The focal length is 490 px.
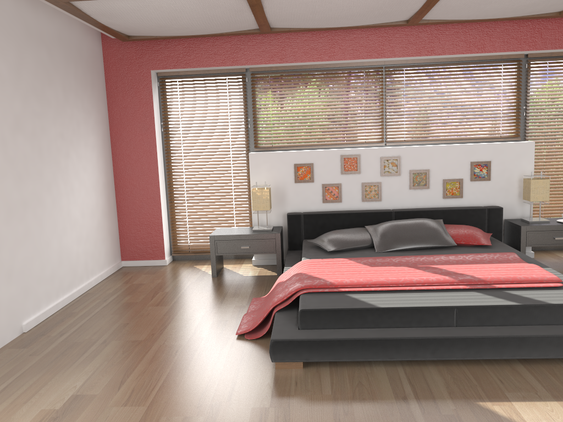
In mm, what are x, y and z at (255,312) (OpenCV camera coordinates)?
(-193, 753, 3599)

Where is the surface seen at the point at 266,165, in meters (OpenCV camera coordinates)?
(-0.15, -0.47, 5.09)

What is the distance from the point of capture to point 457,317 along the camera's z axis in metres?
2.86

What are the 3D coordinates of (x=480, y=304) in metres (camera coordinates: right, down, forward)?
(1.17, 0.55, 2.86)

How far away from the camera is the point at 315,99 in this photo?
530 centimetres

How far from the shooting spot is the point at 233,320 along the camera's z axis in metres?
3.63

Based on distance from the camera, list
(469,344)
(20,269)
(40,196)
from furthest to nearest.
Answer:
(40,196), (20,269), (469,344)

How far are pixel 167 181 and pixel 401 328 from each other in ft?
11.2

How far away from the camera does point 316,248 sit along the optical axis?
452cm

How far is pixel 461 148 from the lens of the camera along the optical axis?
496cm

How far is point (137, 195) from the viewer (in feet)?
17.4

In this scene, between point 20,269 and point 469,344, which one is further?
point 20,269

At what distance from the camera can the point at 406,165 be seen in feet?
16.4

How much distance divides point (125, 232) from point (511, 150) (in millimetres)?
4169

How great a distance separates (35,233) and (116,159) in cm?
168

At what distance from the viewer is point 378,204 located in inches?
200

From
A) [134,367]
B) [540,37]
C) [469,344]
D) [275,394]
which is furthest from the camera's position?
[540,37]

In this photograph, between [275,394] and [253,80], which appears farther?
[253,80]

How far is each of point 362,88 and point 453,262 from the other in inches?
90.4

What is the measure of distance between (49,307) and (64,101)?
1.77 m

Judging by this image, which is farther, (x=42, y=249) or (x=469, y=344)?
(x=42, y=249)

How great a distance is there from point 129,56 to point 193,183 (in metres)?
1.48

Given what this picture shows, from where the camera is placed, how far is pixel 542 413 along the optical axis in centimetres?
228
